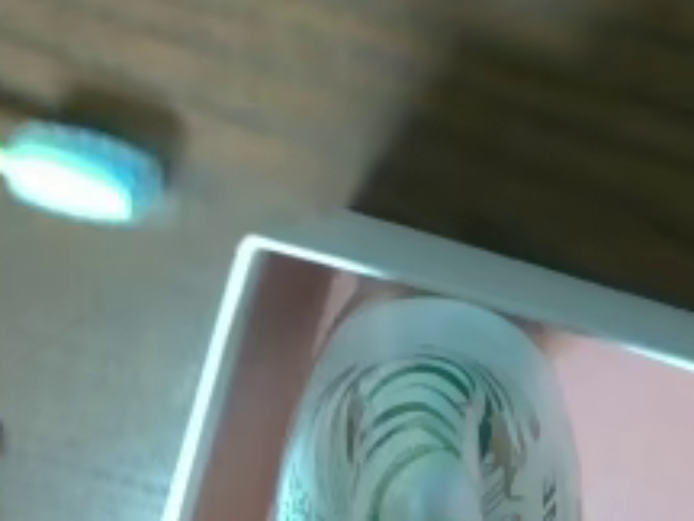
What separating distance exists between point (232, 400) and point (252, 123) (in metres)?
0.095

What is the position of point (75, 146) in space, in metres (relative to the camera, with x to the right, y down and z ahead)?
(-0.067, -0.029, 0.265)

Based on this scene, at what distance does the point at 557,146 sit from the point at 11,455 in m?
0.170

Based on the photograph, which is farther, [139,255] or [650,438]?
[139,255]

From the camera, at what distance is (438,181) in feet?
0.869

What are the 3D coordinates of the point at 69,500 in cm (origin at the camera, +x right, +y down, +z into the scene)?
(-7.6, 6.6, 29.1)

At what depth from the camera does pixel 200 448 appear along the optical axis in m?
0.188

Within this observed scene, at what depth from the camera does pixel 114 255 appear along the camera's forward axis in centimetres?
28.2

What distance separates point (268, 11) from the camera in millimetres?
269

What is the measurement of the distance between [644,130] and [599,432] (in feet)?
0.252

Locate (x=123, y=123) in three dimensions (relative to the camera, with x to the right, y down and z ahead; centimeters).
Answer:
(-5.8, -3.6, 27.9)

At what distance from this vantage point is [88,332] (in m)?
0.285

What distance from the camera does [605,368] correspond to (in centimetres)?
26.0

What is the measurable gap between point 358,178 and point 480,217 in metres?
0.033

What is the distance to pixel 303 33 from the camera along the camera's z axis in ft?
0.879

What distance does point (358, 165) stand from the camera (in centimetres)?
26.8

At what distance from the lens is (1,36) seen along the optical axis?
11.16 inches

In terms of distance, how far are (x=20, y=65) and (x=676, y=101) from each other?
6.73 inches

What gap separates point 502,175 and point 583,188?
2.0 centimetres
